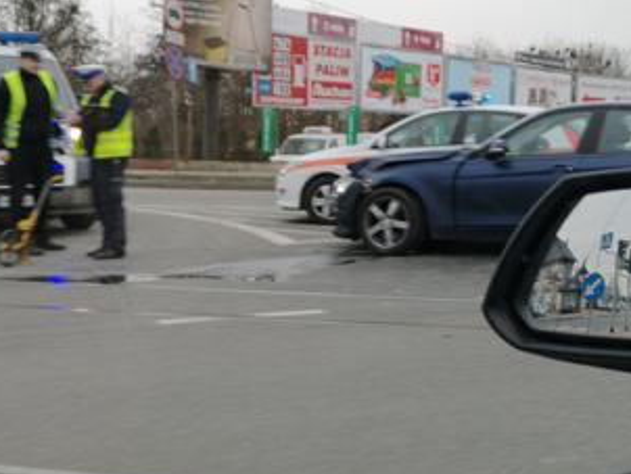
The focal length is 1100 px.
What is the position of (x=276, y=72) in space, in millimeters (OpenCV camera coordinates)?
(-1732, -7717, 53280)

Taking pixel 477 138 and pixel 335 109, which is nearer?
pixel 477 138

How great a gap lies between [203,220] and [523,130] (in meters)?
11.1

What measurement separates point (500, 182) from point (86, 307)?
3.77 meters

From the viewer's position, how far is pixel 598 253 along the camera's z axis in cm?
173

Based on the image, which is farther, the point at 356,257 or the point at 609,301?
the point at 356,257

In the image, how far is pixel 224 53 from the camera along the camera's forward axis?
4792 centimetres

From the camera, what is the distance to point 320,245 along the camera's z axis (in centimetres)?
1237

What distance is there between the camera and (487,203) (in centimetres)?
612

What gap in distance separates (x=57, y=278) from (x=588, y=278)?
8.50 m

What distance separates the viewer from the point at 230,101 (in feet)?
175

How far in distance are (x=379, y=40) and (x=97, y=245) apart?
153 ft

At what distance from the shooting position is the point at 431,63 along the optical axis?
53.9 meters

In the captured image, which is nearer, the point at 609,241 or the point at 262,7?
the point at 609,241

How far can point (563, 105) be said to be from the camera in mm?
4638

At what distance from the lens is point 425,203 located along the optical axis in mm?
7856

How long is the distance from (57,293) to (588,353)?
297 inches

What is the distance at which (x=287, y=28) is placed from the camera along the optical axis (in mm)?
53749

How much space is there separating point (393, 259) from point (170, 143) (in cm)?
2585

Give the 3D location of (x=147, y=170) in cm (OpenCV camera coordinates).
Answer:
(-428, -170, 2953)

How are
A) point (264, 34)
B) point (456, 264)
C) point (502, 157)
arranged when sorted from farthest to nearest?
point (264, 34) → point (456, 264) → point (502, 157)

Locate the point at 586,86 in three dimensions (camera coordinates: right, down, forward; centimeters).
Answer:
(75, -42, 306)

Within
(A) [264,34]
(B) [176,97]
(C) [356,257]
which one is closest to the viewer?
(C) [356,257]
